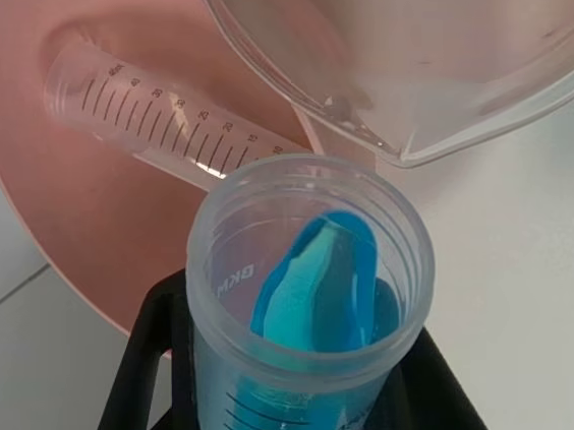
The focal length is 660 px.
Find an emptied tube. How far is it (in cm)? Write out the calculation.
Position in the image: (161, 126)
Opposite edges: (151, 165), (187, 87)
Span in the image = √((187 − 151)² + (165 − 87)²) = 86 px
True span ≈ 3.0 cm
Distance = focal length × true span / span in the image = 660 × 3.0 / 86 = 23.0 cm
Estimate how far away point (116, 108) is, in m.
0.233
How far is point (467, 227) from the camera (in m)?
0.244
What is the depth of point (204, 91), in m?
0.248
